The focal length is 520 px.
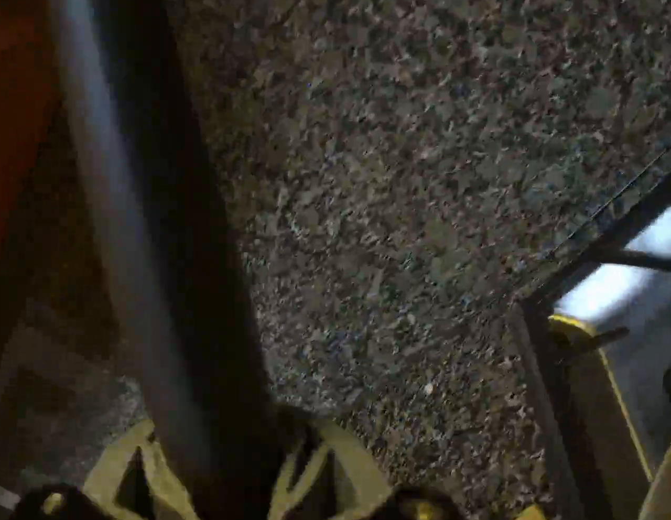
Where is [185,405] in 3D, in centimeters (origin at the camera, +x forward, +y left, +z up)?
(7.9, 2.3, -2.4)

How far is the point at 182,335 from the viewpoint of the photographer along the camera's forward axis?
77 millimetres

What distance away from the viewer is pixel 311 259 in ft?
1.670

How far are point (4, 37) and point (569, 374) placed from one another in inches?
17.18

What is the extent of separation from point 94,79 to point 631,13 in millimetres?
439

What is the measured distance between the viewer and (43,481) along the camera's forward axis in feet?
2.545

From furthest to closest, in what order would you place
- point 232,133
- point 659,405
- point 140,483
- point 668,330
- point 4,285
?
point 4,285, point 232,133, point 668,330, point 659,405, point 140,483

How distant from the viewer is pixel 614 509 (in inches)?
11.19

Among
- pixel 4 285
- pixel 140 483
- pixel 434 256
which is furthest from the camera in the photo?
pixel 4 285

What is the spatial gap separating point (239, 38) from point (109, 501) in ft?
1.275

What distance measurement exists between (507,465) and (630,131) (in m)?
0.288

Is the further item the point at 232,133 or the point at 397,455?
the point at 397,455

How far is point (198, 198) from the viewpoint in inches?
3.02

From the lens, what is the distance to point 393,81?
41.5 cm

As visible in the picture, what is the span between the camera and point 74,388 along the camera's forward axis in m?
0.636

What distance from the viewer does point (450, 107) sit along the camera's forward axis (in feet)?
1.397

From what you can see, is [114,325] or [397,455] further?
[114,325]

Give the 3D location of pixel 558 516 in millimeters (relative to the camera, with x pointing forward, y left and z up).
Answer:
(340, -152, -169)

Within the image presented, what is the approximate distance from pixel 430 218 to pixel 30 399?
0.596 metres

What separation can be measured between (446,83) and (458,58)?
0.069 feet

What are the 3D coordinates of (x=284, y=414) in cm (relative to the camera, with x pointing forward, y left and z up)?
(10.1, 0.9, -3.1)

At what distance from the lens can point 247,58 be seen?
1.323 feet

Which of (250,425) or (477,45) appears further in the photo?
(477,45)
